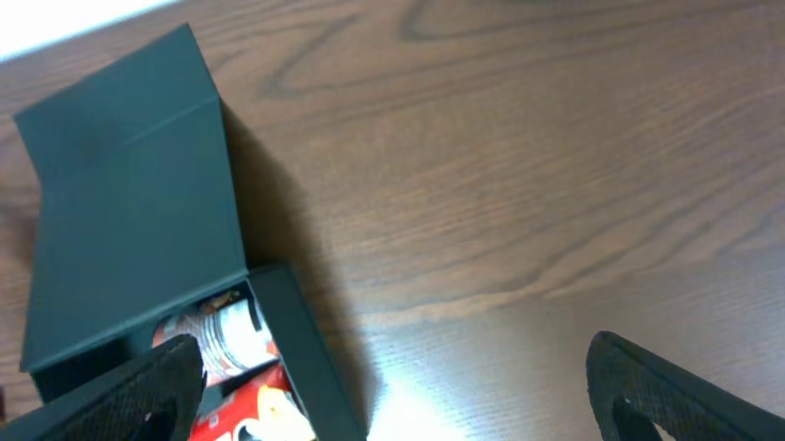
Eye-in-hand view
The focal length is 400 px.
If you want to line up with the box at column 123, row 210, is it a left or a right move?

left

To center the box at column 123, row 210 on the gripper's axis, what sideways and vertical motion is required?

23.4 centimetres left, then 6.6 centimetres down

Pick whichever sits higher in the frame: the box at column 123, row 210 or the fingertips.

the box at column 123, row 210

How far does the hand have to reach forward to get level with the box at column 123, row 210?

24.4 centimetres

